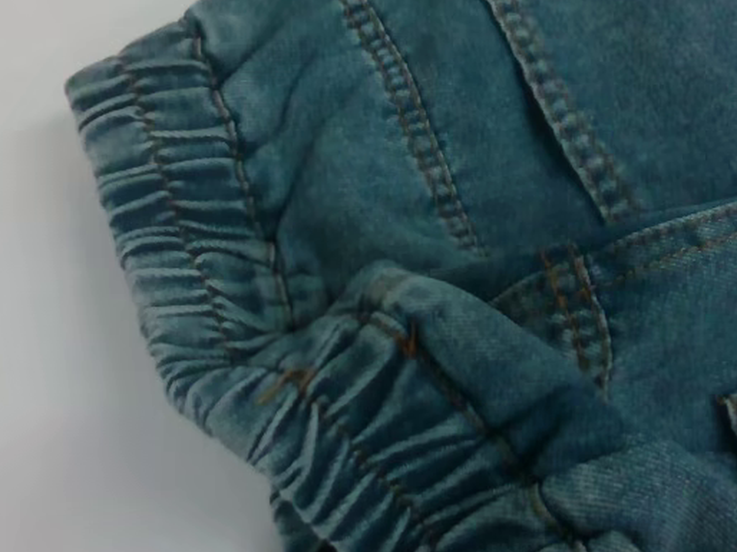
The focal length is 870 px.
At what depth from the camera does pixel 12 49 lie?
0.29m

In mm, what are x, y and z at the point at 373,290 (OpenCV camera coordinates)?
(1, 4, 242)

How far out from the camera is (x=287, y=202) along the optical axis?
26.7 centimetres

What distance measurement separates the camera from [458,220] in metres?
0.27

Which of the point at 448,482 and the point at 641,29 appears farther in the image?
the point at 641,29

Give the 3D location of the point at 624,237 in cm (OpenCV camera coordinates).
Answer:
(7.5, -1.1, 26.1)

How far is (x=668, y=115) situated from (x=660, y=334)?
0.07 metres

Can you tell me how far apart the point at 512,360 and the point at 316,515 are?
64 millimetres

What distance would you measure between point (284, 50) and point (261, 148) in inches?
1.32

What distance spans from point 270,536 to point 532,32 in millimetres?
176

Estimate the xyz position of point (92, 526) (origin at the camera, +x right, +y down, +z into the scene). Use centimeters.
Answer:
(-7.7, 7.0, 24.0)

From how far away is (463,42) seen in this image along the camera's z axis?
0.930 ft

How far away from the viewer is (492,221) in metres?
0.27

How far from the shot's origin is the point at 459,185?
0.882 feet

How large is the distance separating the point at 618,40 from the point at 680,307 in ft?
0.29

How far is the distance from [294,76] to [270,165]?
1.22 inches

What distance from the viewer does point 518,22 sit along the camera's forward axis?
11.26 inches

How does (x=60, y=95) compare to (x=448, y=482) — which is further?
(x=60, y=95)

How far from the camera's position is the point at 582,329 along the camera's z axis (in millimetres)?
254

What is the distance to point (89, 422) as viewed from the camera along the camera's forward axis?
0.25m
